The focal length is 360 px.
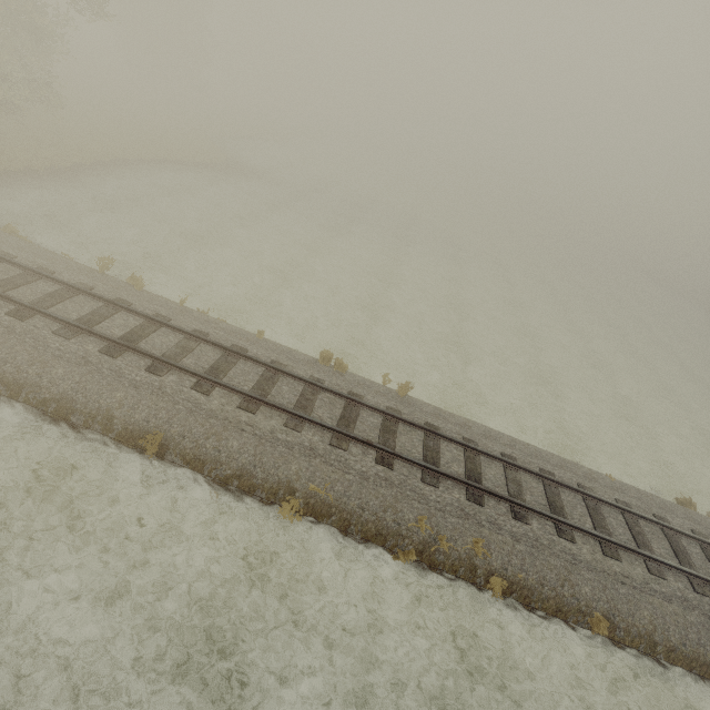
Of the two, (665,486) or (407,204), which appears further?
(407,204)

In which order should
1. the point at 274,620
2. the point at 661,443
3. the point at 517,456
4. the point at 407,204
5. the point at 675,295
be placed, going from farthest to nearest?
the point at 675,295 → the point at 407,204 → the point at 661,443 → the point at 517,456 → the point at 274,620

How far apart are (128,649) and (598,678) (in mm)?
10774

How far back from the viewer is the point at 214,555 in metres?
8.22

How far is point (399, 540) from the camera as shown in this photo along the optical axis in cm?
901

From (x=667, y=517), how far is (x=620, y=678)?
595 cm

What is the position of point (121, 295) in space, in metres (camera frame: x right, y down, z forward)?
(-8.08, -2.05, 12.28)

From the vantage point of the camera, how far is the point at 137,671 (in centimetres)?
639

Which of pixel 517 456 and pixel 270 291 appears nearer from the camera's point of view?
pixel 517 456

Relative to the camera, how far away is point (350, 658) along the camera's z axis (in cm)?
753

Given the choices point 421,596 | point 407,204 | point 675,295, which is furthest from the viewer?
point 675,295

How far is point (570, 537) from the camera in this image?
402 inches

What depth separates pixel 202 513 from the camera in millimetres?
8781

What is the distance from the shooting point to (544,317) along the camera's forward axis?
28406 mm

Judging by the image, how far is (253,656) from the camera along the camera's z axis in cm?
707

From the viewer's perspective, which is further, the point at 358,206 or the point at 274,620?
the point at 358,206
